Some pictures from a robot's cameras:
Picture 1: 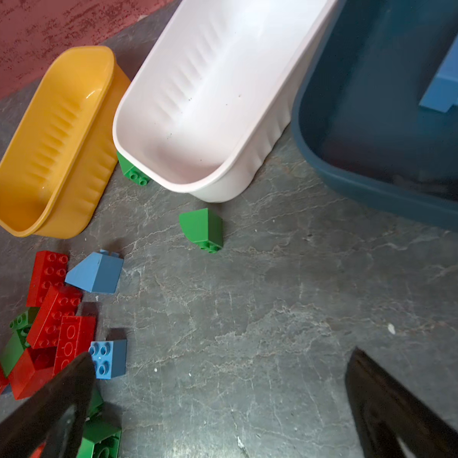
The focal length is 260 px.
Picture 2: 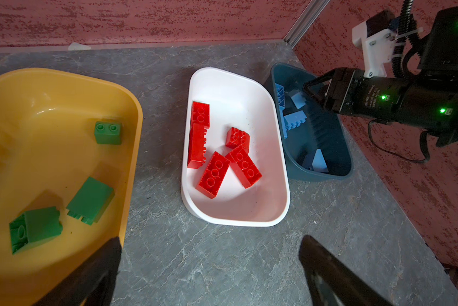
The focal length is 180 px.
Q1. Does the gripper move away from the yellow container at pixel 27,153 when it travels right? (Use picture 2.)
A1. Yes.

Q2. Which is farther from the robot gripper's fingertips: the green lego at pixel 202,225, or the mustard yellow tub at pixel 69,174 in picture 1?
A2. The mustard yellow tub.

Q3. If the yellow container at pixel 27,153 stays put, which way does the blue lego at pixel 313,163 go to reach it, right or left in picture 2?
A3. Left.

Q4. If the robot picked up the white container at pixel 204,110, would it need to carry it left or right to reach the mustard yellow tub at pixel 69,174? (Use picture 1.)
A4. Left.

